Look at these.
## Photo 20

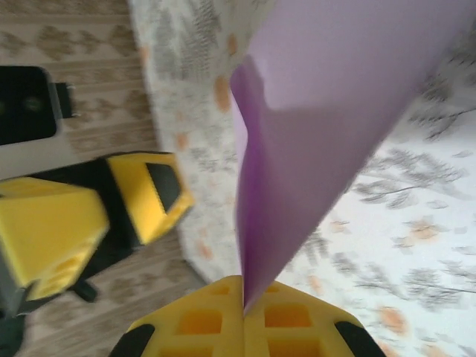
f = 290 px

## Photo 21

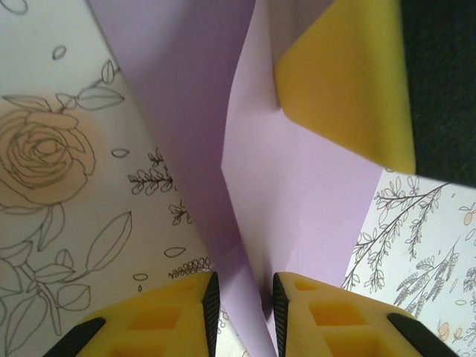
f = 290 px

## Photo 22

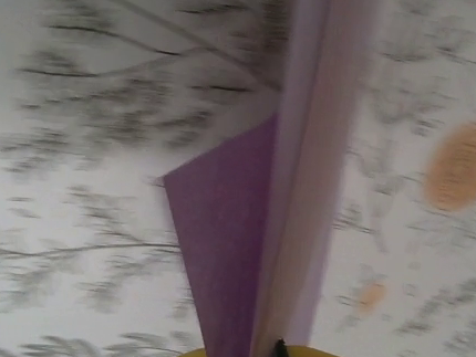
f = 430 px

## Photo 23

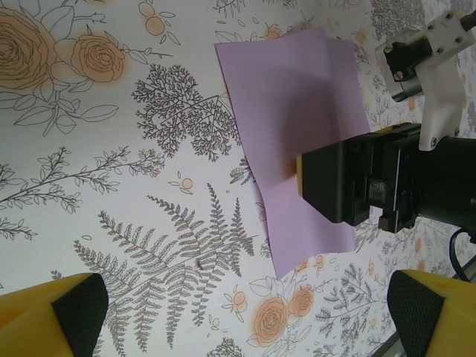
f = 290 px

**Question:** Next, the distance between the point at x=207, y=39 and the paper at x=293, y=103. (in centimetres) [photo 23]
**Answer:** 9.5 centimetres

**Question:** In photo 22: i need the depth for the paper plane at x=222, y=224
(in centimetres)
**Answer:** 14.7 centimetres

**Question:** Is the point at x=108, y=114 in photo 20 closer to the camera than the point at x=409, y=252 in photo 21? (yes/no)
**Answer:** no

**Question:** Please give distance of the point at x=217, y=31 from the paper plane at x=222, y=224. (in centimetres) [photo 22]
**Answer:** 6.2 centimetres

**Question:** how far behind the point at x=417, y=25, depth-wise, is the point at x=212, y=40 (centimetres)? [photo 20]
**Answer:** 17.4 centimetres

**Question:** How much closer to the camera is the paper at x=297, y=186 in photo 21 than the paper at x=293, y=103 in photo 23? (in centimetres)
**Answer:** 14.2 centimetres

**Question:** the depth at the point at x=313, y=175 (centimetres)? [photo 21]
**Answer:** 11.9 centimetres

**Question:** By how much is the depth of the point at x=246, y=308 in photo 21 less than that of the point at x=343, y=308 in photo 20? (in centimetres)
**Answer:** 10.5 centimetres

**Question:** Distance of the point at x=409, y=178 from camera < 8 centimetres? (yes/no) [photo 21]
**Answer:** no

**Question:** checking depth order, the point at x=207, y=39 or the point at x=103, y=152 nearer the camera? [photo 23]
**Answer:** the point at x=103, y=152

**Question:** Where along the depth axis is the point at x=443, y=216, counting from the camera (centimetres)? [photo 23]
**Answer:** 18.0 centimetres

